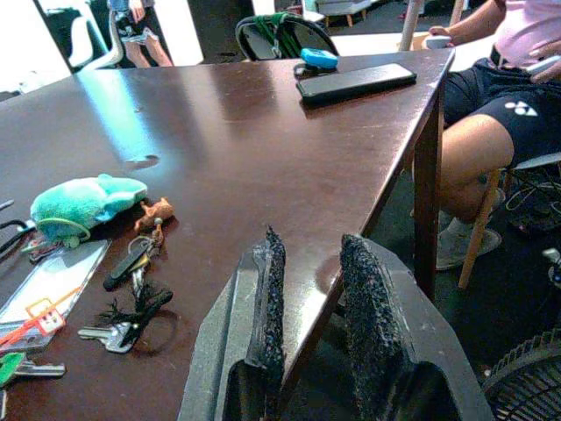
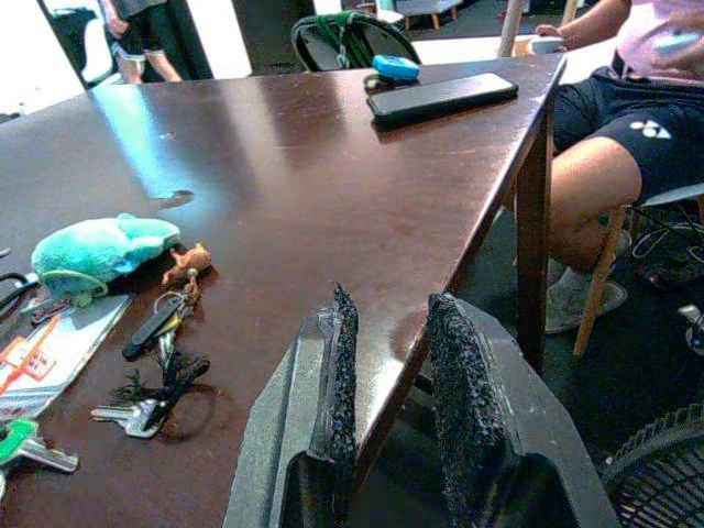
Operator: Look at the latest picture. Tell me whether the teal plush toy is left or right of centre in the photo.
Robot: left
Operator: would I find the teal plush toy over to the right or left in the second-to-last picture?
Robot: left
